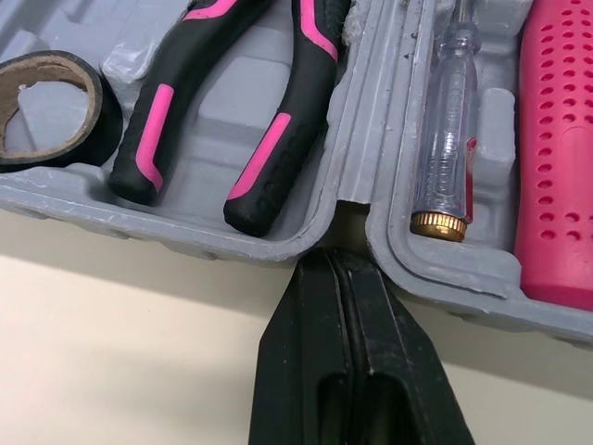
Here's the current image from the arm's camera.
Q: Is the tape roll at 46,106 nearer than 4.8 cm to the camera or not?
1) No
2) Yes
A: 1)
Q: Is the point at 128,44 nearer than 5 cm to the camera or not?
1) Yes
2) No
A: 2)
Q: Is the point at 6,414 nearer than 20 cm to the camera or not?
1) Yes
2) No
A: 1)
